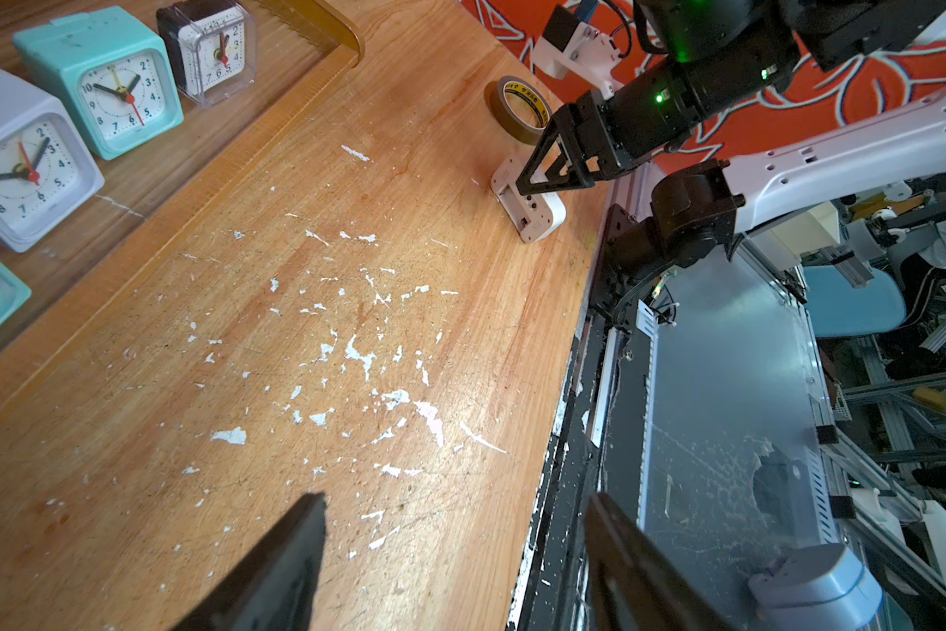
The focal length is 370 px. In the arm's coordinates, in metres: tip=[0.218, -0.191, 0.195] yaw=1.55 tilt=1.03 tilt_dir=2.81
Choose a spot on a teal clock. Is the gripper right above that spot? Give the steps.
Teal clock: pixel (94, 58)
Going straight down, the gripper lands at: (323, 508)
Gap right in the picture ~ -0.167 m
Gap up in the picture ~ 0.201 m
Picture right, in the arm's axes = (cos(yaw), sin(yaw)) = (cos(1.55), sin(1.55)) = (0.021, 1.000)
Picture up, in the arm's axes = (-sin(yaw), cos(yaw)) = (-1.000, 0.021)
Move = gap right * picture right + gap up * picture up = -0.167 * (0.021, 1.000) + 0.201 * (-1.000, 0.021) = (-0.205, -0.163) m
New position = tip + move = (0.218, -0.191) + (-0.205, -0.163) = (0.013, -0.354) m
Distance to move = sqrt((-0.205)**2 + (-0.163)**2) = 0.262 m
Lined up (within 0.02 m)? 0.262 >= 0.02, so no
